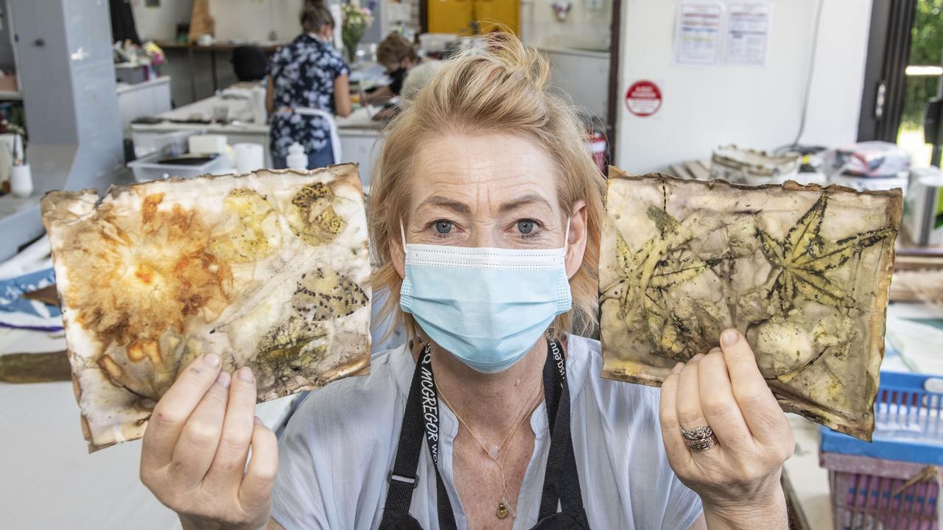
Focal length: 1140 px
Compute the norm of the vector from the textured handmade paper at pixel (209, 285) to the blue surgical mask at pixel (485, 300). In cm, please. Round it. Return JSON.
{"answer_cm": 20}

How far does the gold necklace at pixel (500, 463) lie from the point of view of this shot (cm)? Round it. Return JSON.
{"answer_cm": 89}

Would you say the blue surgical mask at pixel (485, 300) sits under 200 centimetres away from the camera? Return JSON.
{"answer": true}

